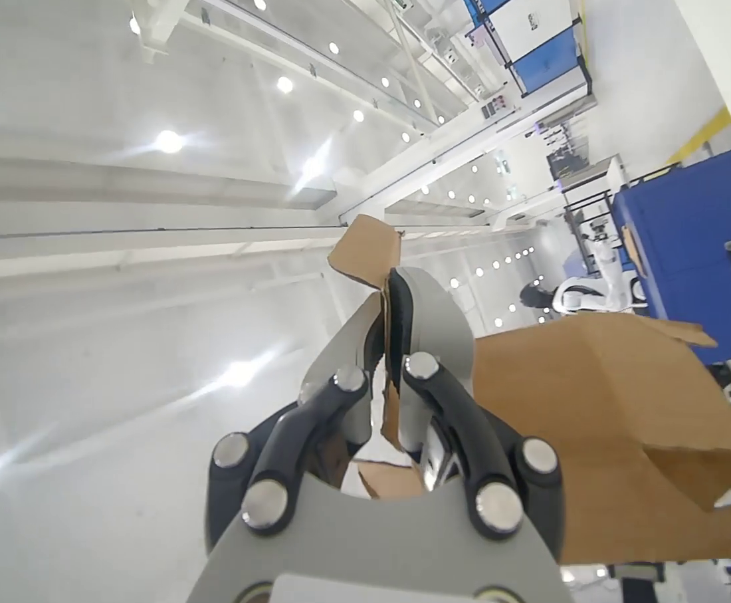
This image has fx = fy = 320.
Find the distance between pixel 323,306 and the camera. I need it in metres. Leave out the unit.
4.82
Find the real distance, not the image one, between pixel 253,135 and pixel 520,225. I need it in metres. Leave out the unit.
5.77
Please identify which of pixel 291,369 and pixel 147,556 is nearest the camera.
pixel 147,556
For pixel 520,225 and pixel 253,135, which is farther from the camera?
pixel 520,225
Could you estimate how far pixel 105,0 is from the camera, in metres? Leave out the unit.
3.07
Guess how far pixel 82,154 is from the lens. I need it in metres. Leave out the unit.
2.97
How long would a straight line from pixel 323,306 to pixel 147,556 be, in metres? Leave out the unit.
3.34
